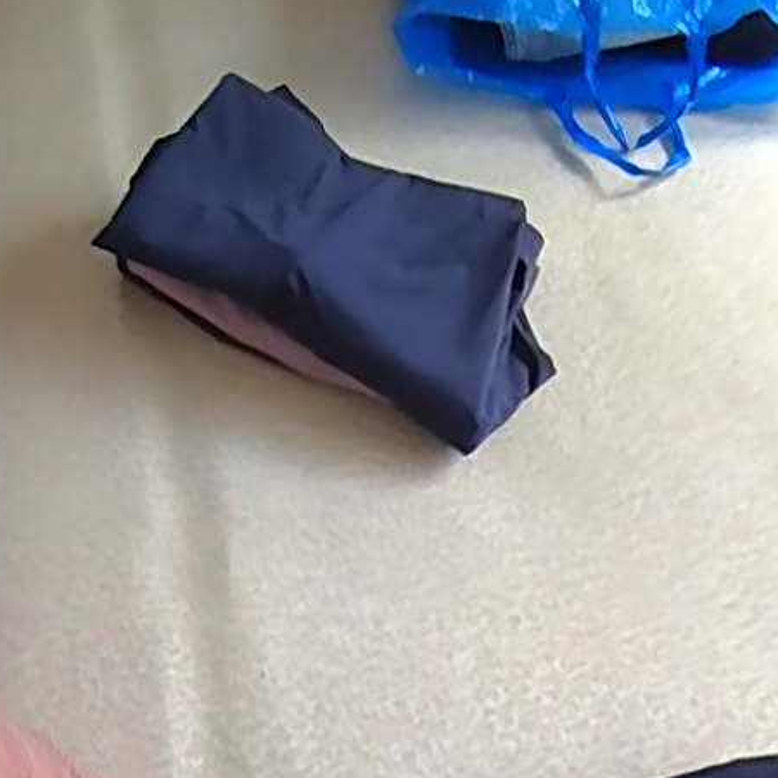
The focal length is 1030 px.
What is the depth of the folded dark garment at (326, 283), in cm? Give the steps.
Edge pixels: (145, 155), (553, 373)
Actual size ≈ 35.8 cm
Size in pixels = √((553 − 145)² + (373 − 155)²) = 463 px
Depth = focal length × actual size ÷ size in pixels = 1030 × 35.8 ÷ 463 = 79.6 cm
